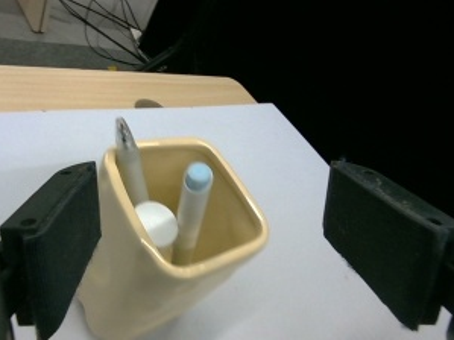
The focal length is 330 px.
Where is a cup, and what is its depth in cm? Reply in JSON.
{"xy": [138, 290], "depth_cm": 15.7}
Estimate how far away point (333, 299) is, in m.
0.33
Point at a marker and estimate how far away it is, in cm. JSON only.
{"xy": [199, 175], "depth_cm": 14.2}
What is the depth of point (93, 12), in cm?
201.7
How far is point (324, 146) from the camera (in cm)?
116.9
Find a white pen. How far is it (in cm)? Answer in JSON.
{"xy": [126, 154], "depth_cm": 17.3}
